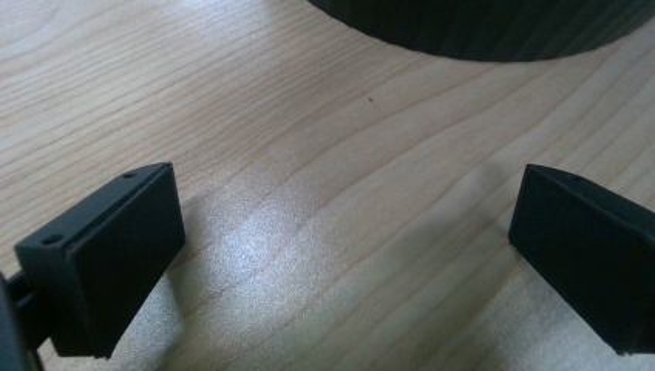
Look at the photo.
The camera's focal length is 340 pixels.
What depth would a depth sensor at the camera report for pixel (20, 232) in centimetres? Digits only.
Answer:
9.4
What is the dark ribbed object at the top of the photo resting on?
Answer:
a light wood-grain tabletop
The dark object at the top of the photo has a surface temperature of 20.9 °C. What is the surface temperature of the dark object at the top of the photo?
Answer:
20.9 °C
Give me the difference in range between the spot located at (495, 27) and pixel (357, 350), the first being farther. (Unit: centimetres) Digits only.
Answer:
2.0
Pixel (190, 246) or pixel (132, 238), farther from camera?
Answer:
pixel (190, 246)
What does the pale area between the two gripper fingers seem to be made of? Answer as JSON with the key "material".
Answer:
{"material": "wood"}
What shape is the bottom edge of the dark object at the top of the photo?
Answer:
curved, like part of a circle
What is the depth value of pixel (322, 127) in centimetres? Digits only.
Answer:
11.0
